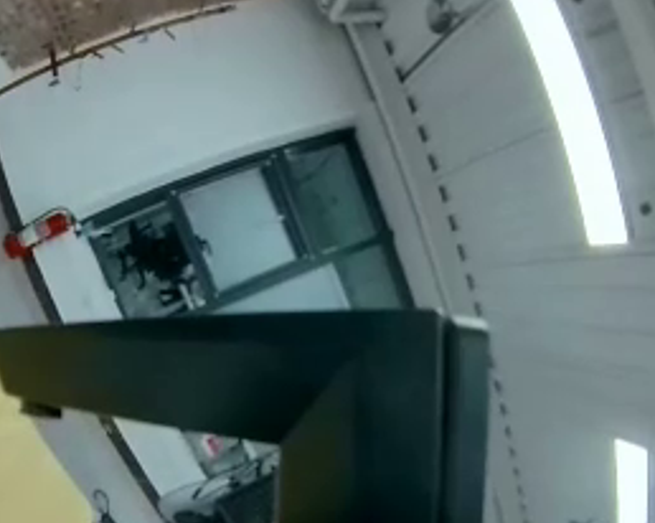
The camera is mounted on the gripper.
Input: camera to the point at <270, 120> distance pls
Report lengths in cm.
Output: Close to 264.8 centimetres.
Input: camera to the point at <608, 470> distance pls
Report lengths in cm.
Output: Close to 184.3 centimetres.
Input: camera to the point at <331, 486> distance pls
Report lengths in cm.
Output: Close to 6.2 centimetres.
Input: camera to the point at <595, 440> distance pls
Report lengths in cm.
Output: Close to 192.3 centimetres.
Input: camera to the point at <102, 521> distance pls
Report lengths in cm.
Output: Close to 143.1 centimetres.
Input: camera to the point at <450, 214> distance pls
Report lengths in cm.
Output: Close to 280.8 centimetres.
